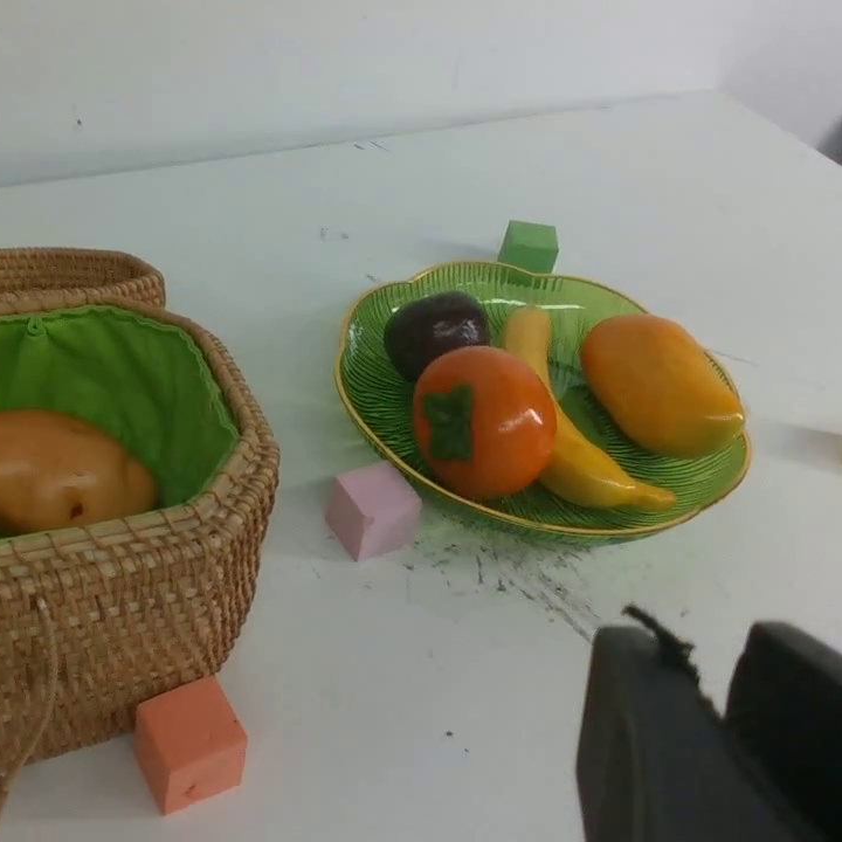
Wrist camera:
- From the camera's view, to reach the banana, which way must the pink cube at 373,510 travel horizontally?
(A) left (B) right
- (B)
- In terms of the image's left and right, which way does the pink cube at 373,510 go to reach the green cube at 530,243?
(A) left (B) right
- (B)
- Would the pink cube at 373,510 turn out narrow enough for fingers spreading to 4.7 inches?
(A) Yes (B) No
- (A)
